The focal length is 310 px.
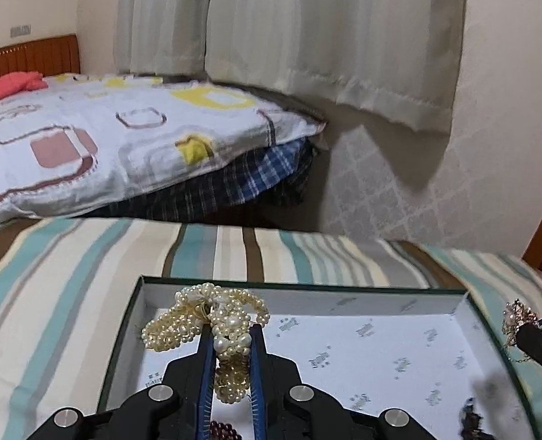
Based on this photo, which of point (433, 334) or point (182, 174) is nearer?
point (433, 334)

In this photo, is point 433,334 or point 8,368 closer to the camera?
point 8,368

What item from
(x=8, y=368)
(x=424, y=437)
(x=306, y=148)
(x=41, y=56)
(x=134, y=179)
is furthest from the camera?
(x=41, y=56)

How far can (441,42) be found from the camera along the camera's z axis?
0.561 meters

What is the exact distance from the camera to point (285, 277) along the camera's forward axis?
0.979 ft

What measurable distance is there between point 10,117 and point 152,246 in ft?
2.670

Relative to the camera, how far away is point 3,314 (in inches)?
7.44

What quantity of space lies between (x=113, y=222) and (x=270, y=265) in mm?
219

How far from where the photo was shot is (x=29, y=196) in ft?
1.212

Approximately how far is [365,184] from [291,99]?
35.8 cm

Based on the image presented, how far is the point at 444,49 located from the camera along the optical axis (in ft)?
1.874

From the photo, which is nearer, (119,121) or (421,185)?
(119,121)

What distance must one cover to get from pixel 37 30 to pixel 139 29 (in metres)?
1.396

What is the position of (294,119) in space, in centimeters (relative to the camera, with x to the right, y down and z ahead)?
(7.4, -29.3, 85.9)

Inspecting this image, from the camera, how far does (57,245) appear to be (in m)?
0.292

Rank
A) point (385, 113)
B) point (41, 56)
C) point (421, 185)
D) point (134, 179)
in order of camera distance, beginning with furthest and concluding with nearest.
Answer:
point (41, 56), point (421, 185), point (385, 113), point (134, 179)

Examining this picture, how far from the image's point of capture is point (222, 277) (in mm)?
281

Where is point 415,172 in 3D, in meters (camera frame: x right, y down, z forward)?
(0.411, -0.144, 0.802)

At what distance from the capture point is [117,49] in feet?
4.277

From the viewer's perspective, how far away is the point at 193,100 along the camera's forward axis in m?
0.809

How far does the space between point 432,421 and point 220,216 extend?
26.47 inches

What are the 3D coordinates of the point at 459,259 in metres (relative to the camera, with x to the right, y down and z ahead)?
(0.314, 0.054, 0.435)

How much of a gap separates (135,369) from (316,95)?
2.685 ft
